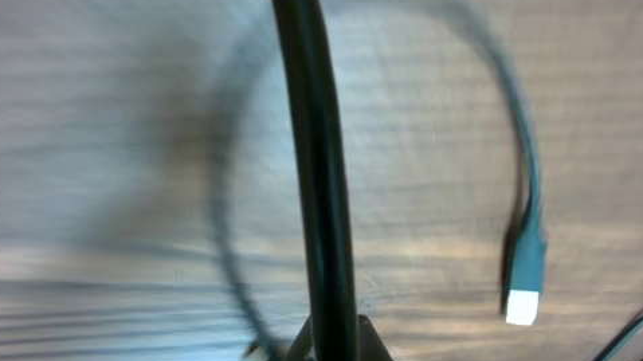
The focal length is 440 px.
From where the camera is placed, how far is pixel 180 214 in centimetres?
15.7

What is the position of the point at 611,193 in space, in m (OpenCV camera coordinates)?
(0.139, 0.006, 0.200)

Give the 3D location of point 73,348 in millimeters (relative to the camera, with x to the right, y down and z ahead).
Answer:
(-85, 58, 153)

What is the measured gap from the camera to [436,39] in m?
0.172

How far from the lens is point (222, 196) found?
0.159 metres

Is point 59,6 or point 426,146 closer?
point 59,6

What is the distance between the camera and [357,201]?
6.75 inches

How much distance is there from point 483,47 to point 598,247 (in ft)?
0.369

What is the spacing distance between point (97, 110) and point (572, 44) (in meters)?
0.193

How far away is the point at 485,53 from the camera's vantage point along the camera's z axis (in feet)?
0.581

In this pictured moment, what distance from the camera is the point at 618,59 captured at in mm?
193

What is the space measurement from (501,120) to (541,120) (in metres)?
0.021

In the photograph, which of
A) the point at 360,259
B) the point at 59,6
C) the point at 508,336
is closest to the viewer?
the point at 59,6

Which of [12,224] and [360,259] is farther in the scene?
[360,259]

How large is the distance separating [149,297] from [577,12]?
0.211 metres

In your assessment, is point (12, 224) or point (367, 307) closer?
point (12, 224)

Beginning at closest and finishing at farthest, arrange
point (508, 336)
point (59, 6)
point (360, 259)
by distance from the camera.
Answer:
point (59, 6), point (360, 259), point (508, 336)

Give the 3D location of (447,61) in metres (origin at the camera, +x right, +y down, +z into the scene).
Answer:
(0.051, -0.048, 0.174)

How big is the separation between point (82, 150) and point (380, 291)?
121 millimetres

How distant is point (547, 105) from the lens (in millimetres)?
187

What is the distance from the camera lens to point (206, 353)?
164 mm

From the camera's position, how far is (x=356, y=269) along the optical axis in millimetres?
174

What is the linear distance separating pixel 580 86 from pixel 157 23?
0.177 meters
